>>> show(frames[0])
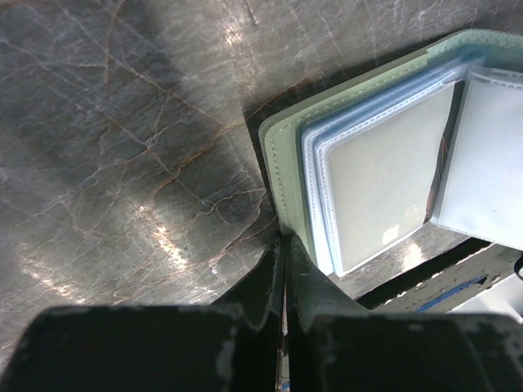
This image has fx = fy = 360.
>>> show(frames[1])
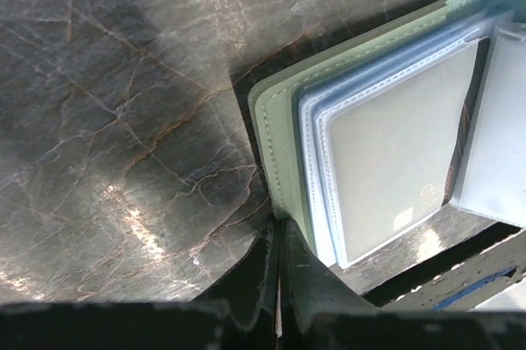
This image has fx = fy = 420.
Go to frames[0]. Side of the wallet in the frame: right.
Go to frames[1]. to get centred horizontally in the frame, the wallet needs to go left.
